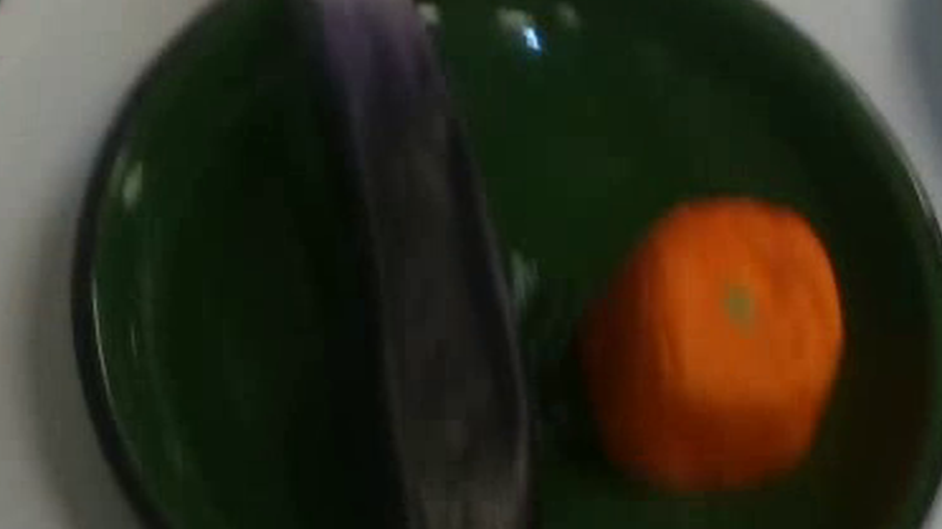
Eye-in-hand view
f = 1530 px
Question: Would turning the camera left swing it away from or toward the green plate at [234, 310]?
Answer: toward

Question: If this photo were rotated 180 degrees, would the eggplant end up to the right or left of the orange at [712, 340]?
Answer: right

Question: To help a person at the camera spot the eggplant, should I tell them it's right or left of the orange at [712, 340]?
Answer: left

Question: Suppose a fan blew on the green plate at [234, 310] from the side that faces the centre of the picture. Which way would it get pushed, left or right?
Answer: left

